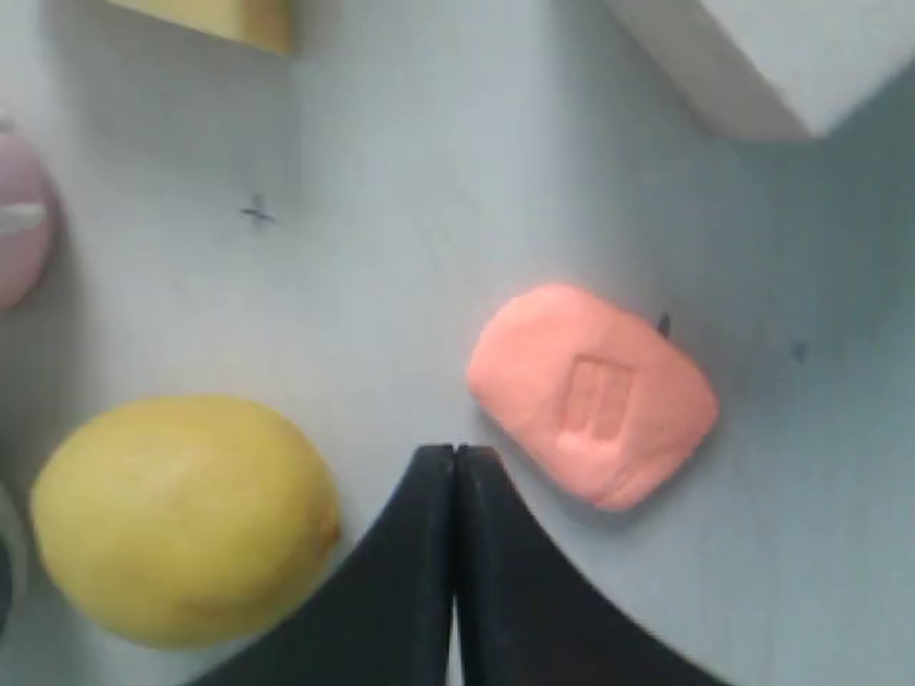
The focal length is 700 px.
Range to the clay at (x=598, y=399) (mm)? 164 mm.
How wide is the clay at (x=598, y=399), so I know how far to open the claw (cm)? 5.6 cm.
